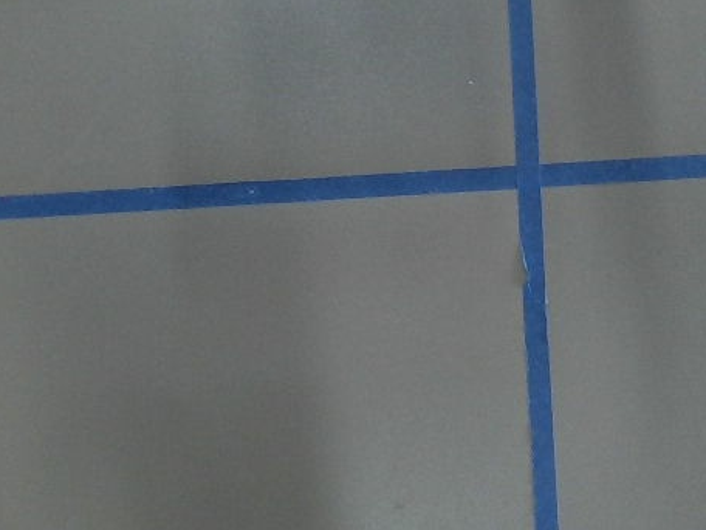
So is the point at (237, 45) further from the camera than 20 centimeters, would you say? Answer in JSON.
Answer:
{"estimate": true}
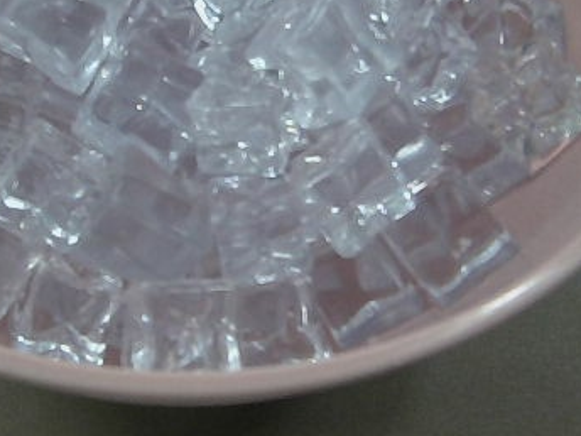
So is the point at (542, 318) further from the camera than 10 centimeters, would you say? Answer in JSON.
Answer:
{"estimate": true}
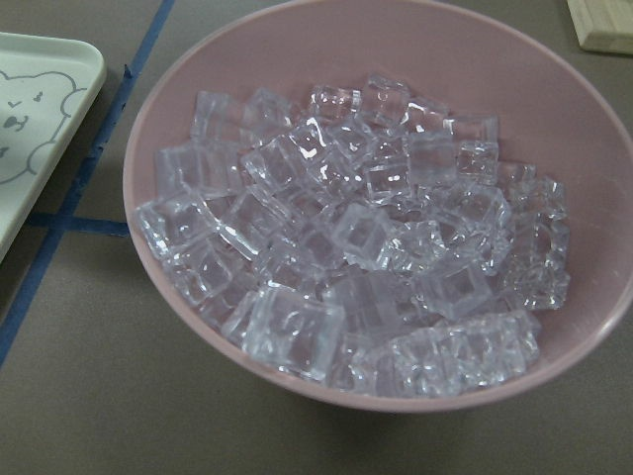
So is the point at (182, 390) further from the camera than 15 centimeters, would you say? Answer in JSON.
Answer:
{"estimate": true}
